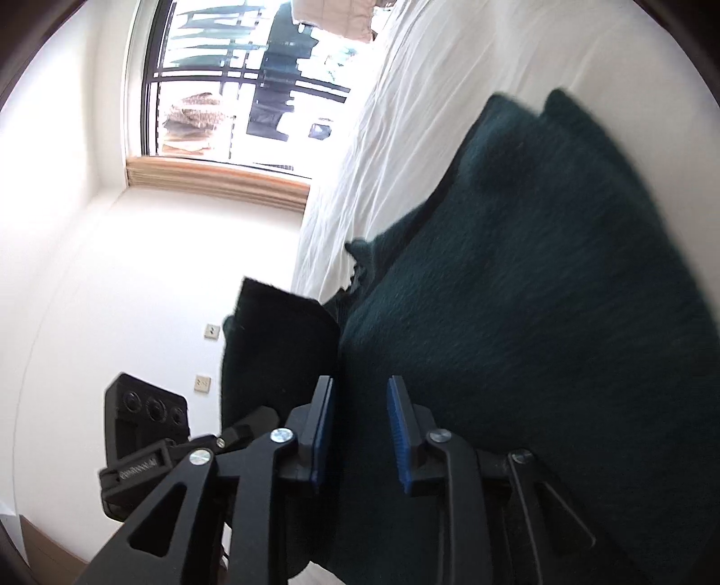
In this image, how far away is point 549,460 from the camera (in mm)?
63

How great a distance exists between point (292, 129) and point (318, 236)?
293.6cm

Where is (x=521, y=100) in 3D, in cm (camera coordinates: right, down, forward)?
(8.3, -10.9, 9.4)

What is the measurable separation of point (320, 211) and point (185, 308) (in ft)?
3.987

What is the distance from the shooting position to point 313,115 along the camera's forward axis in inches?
101.59

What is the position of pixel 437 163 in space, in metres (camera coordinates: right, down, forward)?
(0.054, -0.105, 0.172)

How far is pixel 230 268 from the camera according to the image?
169.8cm

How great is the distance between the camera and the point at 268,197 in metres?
2.066

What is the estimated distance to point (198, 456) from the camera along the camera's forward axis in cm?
6.5

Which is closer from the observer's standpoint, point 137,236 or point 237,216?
point 137,236

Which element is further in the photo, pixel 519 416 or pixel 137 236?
pixel 137 236

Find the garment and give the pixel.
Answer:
(518, 293)

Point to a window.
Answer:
[234, 81]

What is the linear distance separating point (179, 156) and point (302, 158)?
1.442 m

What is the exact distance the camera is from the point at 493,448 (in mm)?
86

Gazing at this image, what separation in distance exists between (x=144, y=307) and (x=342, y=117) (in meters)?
1.496

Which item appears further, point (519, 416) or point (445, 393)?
point (445, 393)

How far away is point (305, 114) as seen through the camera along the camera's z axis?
2.557 m

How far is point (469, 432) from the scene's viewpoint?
3.90 inches
